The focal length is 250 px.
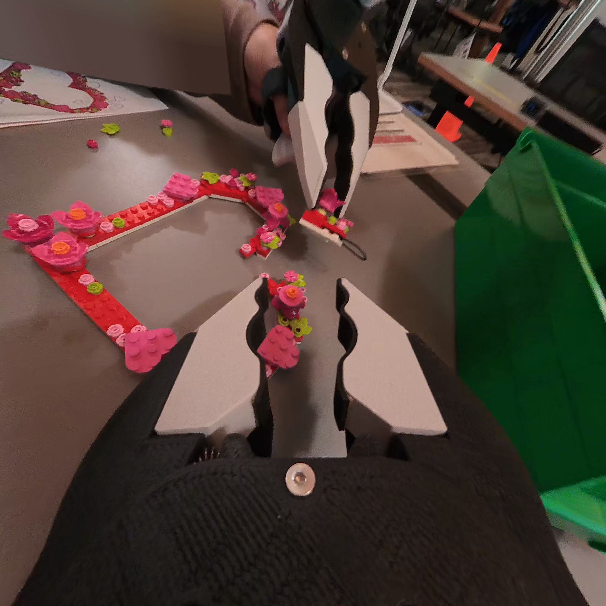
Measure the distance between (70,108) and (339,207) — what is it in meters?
0.283

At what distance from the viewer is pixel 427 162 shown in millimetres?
380

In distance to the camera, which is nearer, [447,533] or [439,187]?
[447,533]

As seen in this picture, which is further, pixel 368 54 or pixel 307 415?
pixel 368 54

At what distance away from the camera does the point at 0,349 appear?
0.134 metres

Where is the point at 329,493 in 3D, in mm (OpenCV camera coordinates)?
(5, 36, 48)

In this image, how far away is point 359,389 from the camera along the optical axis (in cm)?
7.2

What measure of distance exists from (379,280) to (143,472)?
21.3 cm

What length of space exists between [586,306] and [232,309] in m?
0.162

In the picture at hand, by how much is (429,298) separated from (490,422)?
0.620ft

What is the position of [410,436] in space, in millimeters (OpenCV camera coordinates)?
(26, 32, 62)

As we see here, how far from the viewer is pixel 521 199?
198mm

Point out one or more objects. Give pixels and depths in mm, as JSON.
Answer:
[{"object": "pink heart", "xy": [279, 347], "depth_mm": 152}, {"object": "instruction sheet", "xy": [66, 94], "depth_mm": 255}, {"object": "green bin", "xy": [542, 295], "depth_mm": 145}]

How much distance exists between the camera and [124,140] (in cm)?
24.3

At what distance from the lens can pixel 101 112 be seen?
0.837 ft

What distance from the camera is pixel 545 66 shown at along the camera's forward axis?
15.244 feet

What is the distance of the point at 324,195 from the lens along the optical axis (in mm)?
181

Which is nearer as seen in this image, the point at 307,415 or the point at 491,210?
the point at 307,415
